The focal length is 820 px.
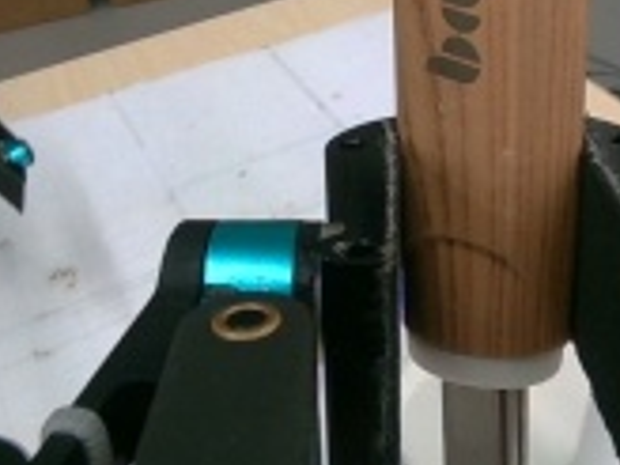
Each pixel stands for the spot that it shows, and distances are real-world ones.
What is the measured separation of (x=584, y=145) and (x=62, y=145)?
0.544 m

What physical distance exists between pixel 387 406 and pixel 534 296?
0.025 metres

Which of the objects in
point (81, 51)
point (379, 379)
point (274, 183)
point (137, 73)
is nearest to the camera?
point (379, 379)

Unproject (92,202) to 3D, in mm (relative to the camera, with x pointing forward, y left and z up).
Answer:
(546, 138, 21)

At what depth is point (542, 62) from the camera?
3.42 inches

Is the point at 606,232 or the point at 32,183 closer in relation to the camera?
the point at 606,232

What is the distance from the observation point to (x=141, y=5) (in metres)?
2.081

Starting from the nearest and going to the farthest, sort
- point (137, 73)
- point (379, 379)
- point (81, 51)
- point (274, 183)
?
point (379, 379), point (274, 183), point (137, 73), point (81, 51)

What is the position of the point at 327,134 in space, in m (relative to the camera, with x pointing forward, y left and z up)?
(0.578, -0.013, 0.070)

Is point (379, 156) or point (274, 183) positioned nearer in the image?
point (379, 156)

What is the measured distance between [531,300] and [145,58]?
646mm

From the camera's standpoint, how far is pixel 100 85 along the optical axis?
679mm

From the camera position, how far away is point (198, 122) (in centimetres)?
60.3

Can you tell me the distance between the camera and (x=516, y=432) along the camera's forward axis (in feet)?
0.331

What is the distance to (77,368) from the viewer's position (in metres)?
0.446

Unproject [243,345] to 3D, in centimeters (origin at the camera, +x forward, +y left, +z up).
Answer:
(6.8, 0.5, -0.9)

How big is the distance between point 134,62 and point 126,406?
657mm

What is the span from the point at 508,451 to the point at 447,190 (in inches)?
1.33

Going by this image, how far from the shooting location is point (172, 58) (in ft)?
2.287

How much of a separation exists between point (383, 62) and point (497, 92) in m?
0.568

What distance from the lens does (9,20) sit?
6.594ft

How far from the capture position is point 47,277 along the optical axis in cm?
49.9

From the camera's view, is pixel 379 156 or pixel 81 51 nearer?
pixel 379 156
